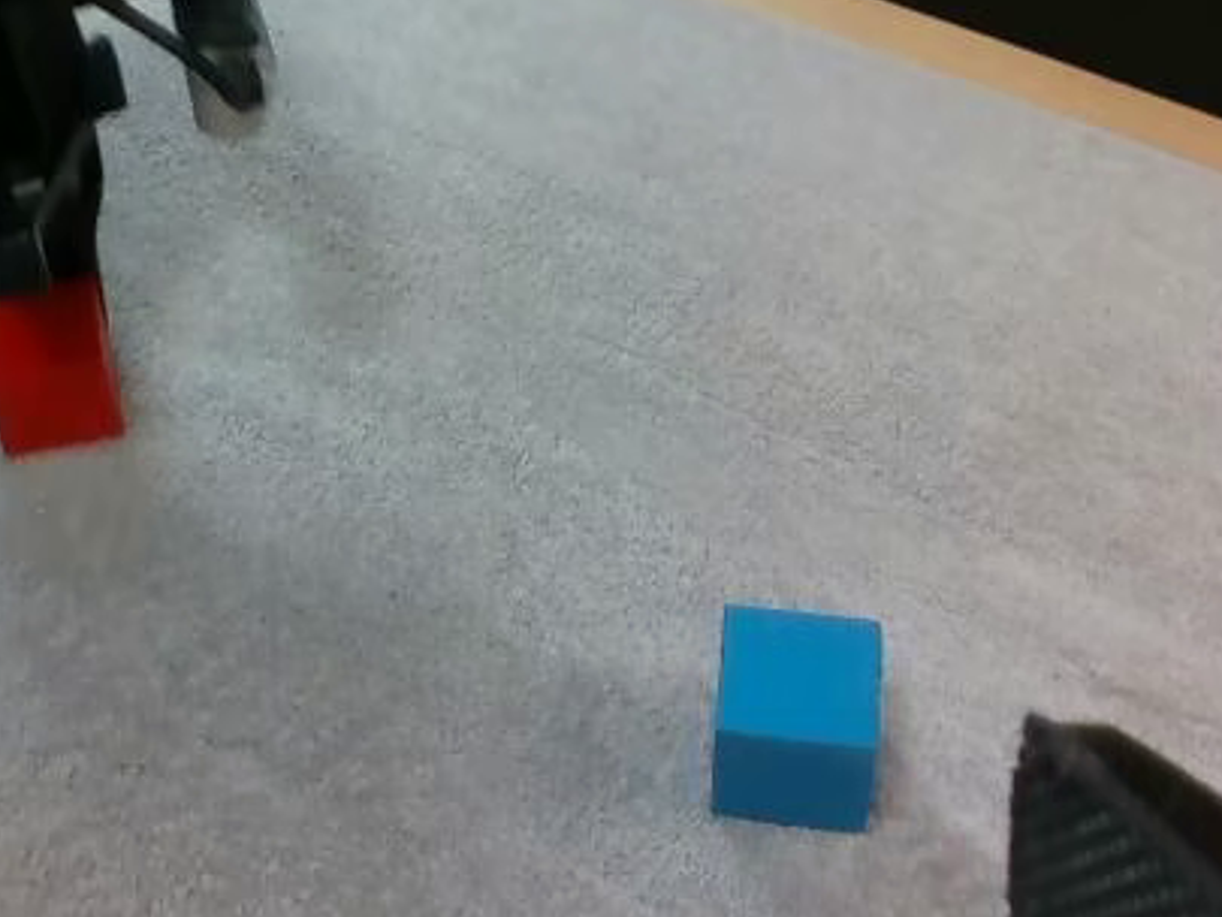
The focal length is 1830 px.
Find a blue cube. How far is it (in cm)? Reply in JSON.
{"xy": [798, 713], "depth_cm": 46.1}
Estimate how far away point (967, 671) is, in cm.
51.2
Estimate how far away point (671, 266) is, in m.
0.64
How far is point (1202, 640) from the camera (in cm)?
51.3
